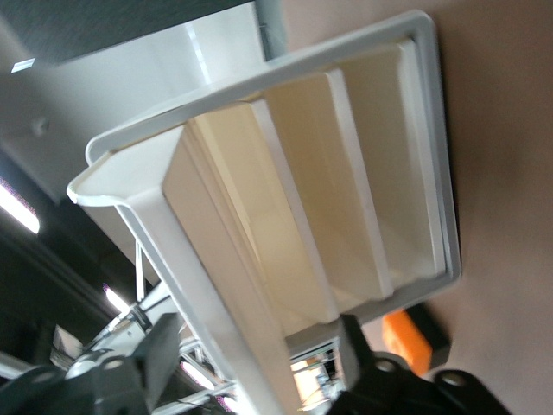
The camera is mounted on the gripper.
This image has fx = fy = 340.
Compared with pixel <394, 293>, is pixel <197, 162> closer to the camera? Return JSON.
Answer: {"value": true}
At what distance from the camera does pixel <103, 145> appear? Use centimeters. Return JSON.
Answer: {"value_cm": 24.7}
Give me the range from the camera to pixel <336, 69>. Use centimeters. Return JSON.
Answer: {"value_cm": 27.0}
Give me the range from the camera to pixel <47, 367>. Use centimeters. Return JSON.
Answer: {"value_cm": 10.3}
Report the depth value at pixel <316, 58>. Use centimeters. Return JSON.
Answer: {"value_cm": 25.9}
